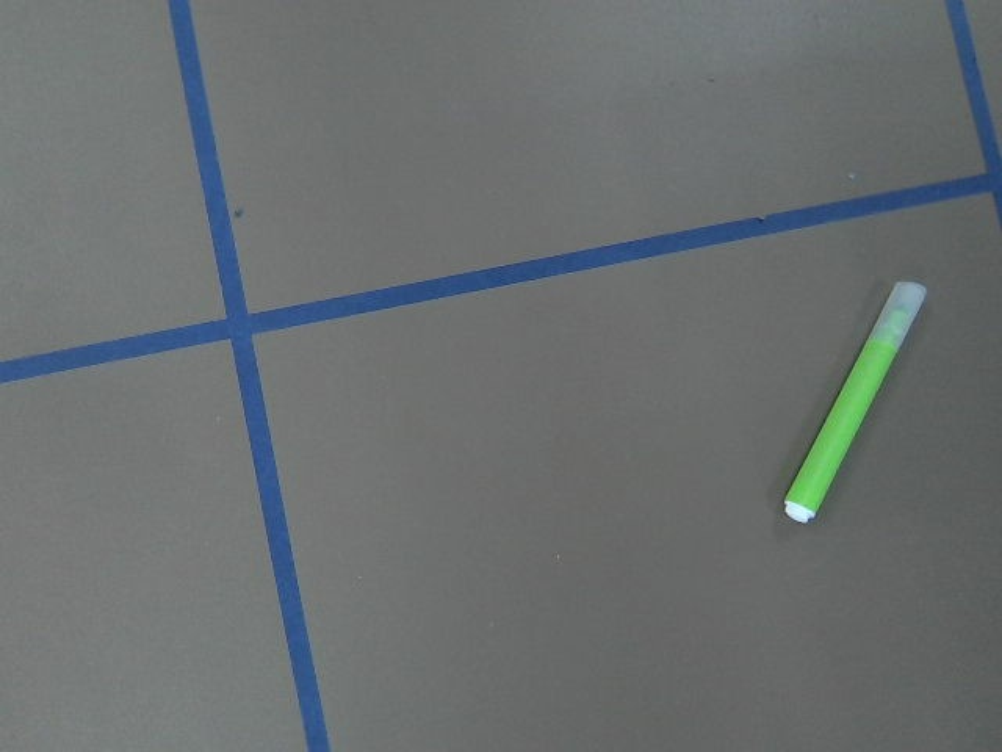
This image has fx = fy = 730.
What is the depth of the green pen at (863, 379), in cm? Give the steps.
Actual size ≈ 13.7 cm
Endpoints: (793, 519), (913, 282)
Size in the image = √((913 - 793)² + (519 - 282)²) = 266 px
Depth = focal length × actual size / size in the image = 730 × 13.7 / 266 = 37.6 cm
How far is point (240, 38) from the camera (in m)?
0.36
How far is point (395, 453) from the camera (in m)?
0.36
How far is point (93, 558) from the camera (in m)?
0.35
